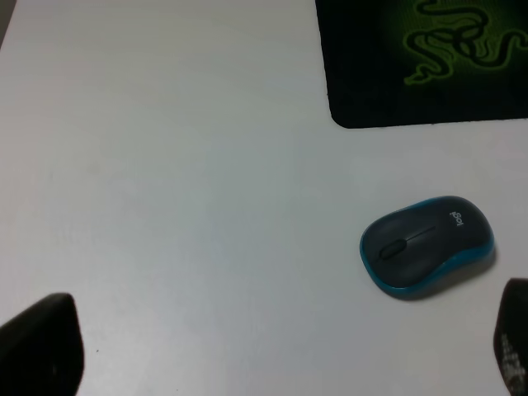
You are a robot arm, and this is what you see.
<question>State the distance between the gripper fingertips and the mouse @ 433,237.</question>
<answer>about 24.9 centimetres</answer>
